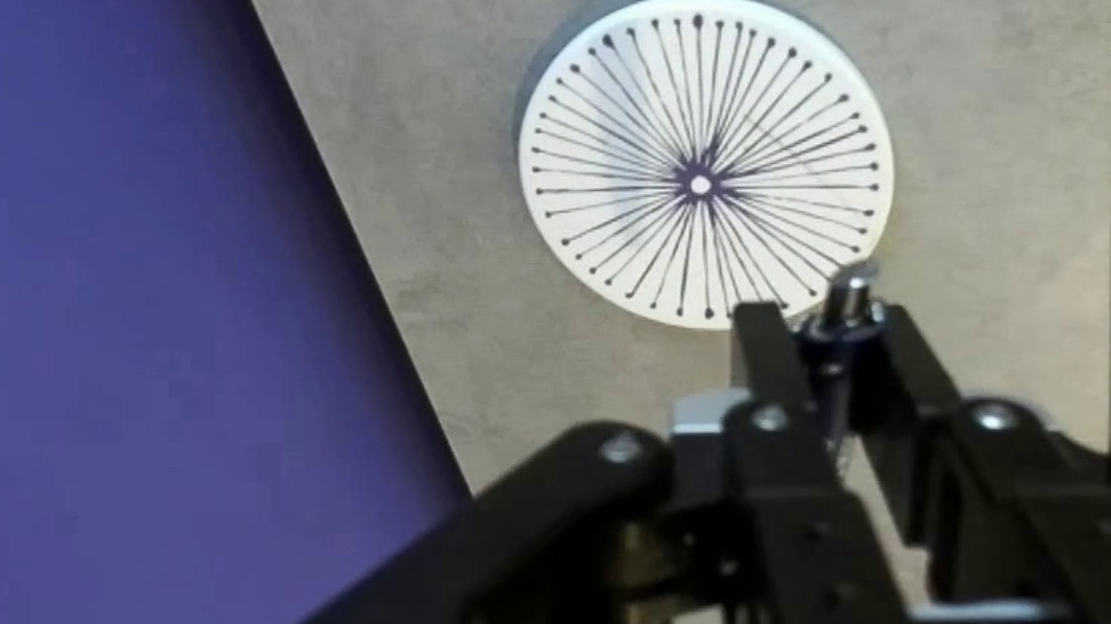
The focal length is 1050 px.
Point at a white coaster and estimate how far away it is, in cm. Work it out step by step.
Location: (704, 146)
Edges: (526, 199), (883, 120)
Apparent size = sqrt((883 - 526)**2 + (199 - 120)**2) = 366 px
True size ~ 10.2 cm
Depth = focal length * true size / apparent size = 1050 * 10.2 / 366 = 29.3 cm
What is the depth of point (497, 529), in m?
0.105
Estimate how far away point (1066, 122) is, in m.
0.269
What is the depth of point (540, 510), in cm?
10.8
